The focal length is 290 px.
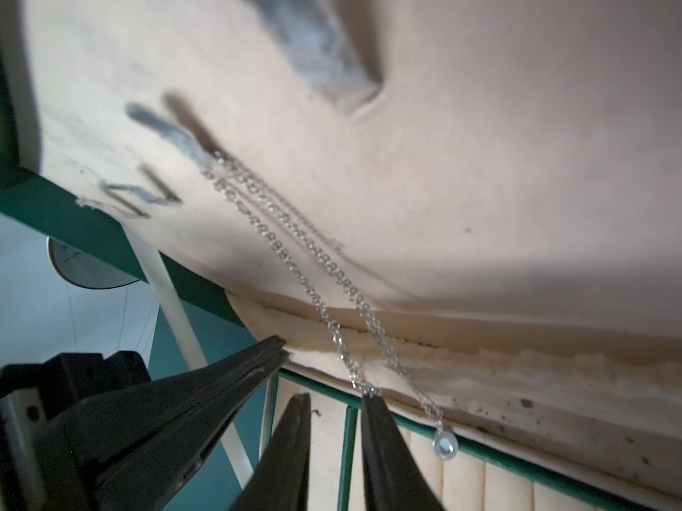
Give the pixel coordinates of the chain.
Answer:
[310,283]

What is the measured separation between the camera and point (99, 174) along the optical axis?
91 millimetres

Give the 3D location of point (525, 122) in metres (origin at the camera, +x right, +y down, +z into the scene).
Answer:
(0.024, -0.016, 0.037)

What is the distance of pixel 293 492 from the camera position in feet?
0.214

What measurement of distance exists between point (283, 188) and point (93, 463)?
10.6cm

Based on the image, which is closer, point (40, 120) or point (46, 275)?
point (40, 120)

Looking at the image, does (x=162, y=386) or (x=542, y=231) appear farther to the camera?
(x=162, y=386)

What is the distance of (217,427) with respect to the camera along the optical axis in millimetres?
119

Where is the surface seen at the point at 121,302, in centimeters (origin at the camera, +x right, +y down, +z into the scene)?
(-43.4, 8.6, 55.3)

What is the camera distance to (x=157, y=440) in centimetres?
9.9

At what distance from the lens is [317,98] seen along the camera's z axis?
43mm

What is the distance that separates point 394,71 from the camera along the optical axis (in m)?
0.038

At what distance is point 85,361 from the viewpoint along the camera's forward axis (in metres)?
0.122

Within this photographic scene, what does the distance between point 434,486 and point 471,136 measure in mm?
122

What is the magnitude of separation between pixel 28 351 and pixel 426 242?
69.7 cm

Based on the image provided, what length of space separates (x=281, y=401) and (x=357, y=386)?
9.0cm

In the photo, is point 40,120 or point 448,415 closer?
point 40,120

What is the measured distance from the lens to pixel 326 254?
8.9cm
